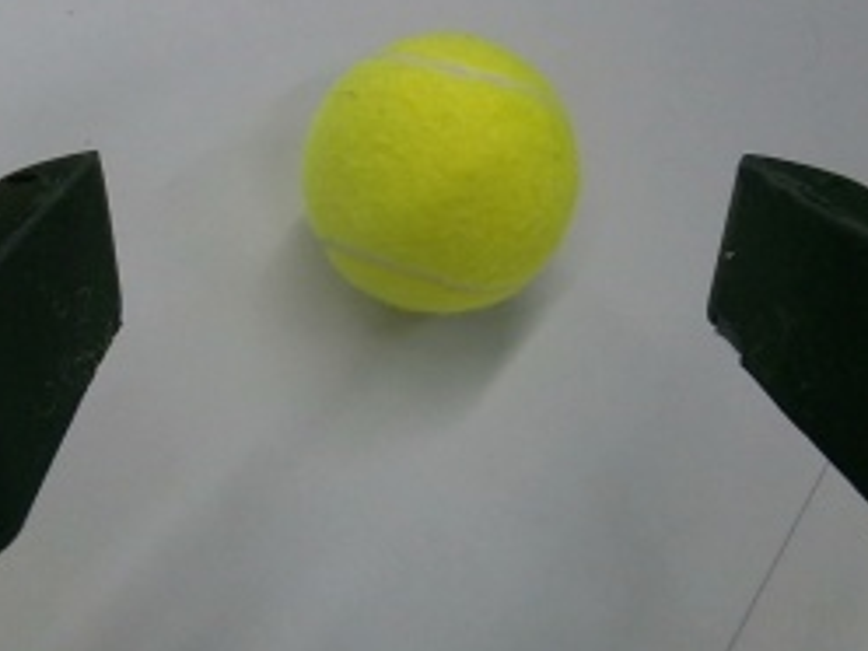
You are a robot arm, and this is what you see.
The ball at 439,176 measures 61 mm across.
